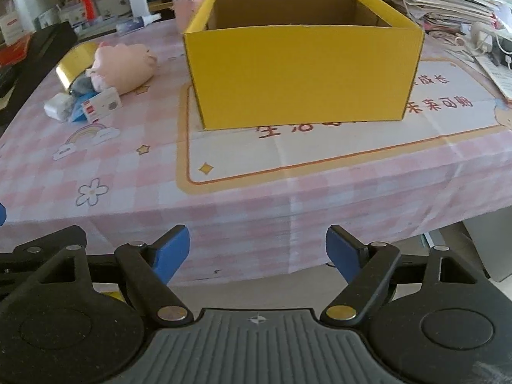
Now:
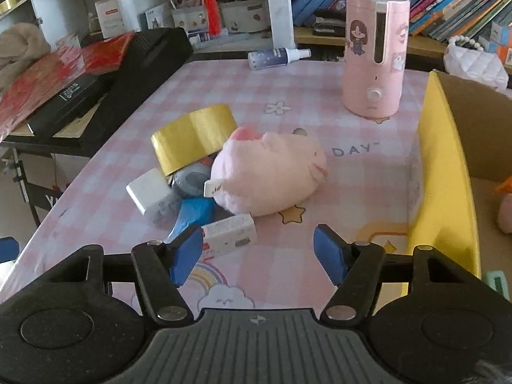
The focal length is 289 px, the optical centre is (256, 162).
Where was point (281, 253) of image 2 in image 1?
[135, 106]
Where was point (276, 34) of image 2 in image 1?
[134, 7]
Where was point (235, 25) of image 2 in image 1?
[107, 12]
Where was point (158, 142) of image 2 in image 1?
[59, 69]
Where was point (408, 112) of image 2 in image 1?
hidden
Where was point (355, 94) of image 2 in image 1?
[183, 26]
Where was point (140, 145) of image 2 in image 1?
[48, 95]
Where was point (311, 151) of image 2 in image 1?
[144, 50]
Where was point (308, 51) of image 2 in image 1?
[158, 14]
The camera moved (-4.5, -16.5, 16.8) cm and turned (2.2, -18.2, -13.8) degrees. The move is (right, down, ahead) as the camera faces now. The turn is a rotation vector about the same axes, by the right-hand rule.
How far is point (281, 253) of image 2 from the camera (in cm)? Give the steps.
In image 1: (135, 106)
Lens distortion: too large to triangulate
Estimated depth ≈ 23.9 cm
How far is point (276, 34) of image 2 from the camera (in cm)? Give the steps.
In image 1: (134, 7)
Lens distortion: too large to triangulate
Estimated depth ≈ 51.7 cm
